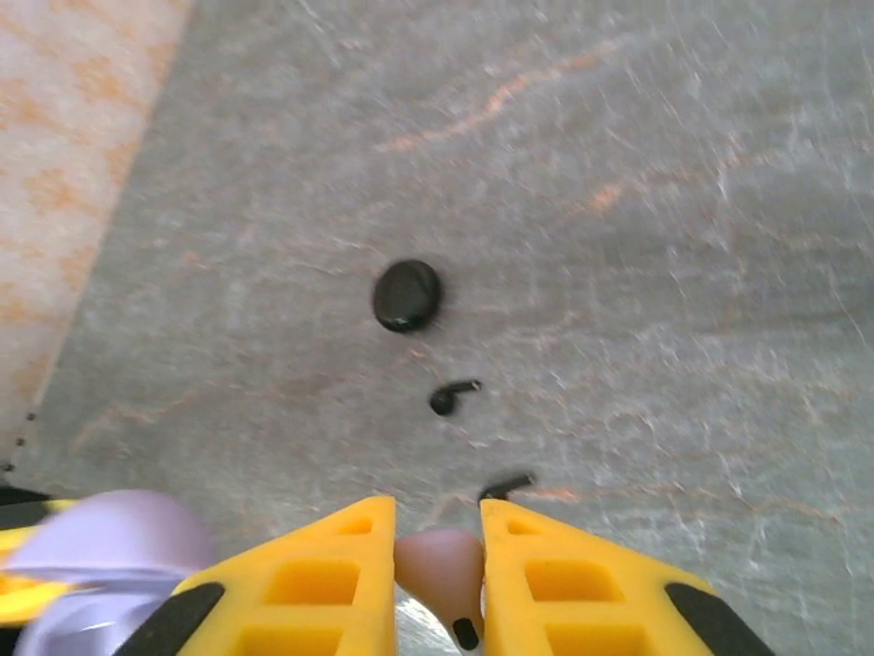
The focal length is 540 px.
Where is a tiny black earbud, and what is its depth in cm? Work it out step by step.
Pixel: (441, 402)
Edge pixels: (433, 410), (467, 381)
Span in the image = sqrt((467 - 433)^2 + (410 - 381)^2) = 45 px
Physical span ≈ 2.7 cm
Distance from the camera = focal length * physical span / span in the image = 540 * 2.7 / 45 = 32.4 cm
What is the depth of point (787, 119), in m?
0.272
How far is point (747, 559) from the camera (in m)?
0.235
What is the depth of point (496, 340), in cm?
32.2
